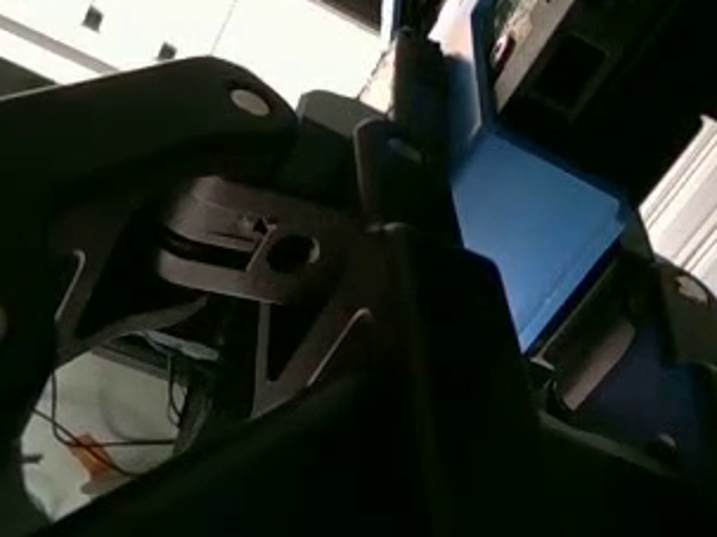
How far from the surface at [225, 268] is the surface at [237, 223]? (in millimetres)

7 mm

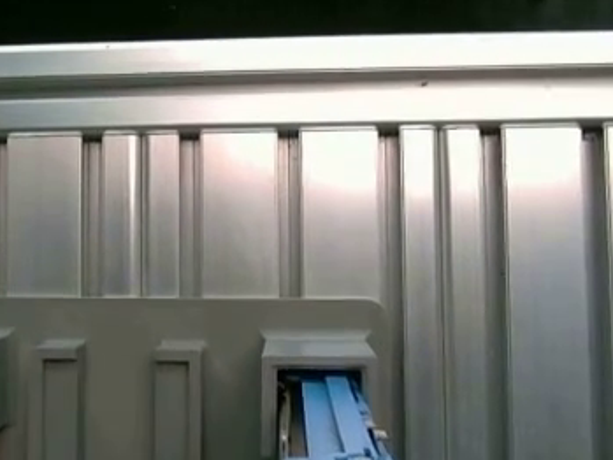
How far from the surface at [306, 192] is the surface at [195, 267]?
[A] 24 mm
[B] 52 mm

B

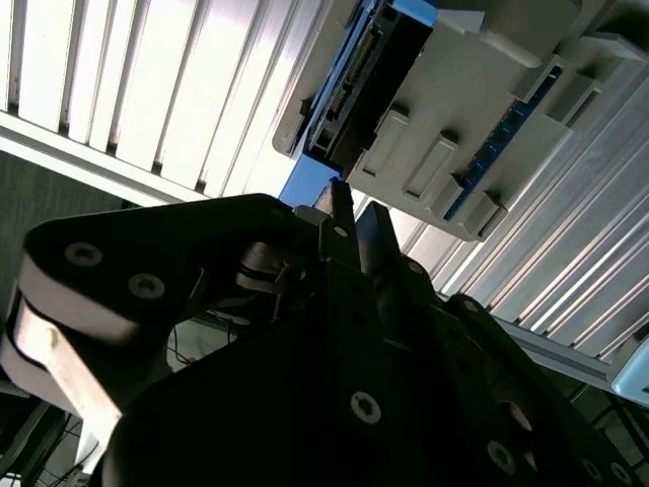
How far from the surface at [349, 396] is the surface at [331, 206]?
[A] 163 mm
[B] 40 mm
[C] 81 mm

C

